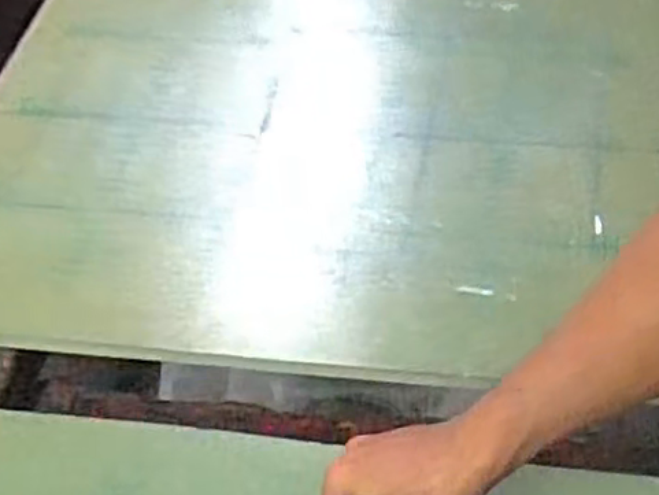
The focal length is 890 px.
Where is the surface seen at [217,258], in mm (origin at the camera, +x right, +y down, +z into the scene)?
(-86, 8, 735)

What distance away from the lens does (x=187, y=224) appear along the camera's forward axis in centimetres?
76.7

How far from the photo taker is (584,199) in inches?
27.70

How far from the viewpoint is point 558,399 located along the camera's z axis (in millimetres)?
449

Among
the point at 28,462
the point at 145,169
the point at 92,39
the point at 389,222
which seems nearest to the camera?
the point at 28,462

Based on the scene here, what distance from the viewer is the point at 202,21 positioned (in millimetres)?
895

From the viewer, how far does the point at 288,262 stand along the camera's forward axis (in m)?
0.715

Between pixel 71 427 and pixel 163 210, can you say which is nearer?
pixel 71 427

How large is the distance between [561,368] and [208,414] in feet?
1.315

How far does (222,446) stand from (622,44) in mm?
508

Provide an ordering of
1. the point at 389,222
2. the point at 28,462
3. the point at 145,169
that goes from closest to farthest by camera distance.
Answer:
the point at 28,462 → the point at 389,222 → the point at 145,169

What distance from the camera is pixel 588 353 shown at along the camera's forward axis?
0.442 meters

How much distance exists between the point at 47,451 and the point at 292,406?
0.193 metres

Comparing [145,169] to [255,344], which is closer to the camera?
[255,344]

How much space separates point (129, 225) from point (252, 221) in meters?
0.104

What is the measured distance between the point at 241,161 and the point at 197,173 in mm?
38

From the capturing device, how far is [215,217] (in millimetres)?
764

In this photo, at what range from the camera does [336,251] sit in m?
0.712

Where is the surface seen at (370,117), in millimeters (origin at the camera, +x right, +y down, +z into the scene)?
(38, -116, 791)

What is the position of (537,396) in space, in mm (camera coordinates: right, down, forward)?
(109, 79, 456)

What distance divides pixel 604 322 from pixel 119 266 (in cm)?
43.7

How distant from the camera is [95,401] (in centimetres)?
81.4

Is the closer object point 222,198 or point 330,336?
point 330,336
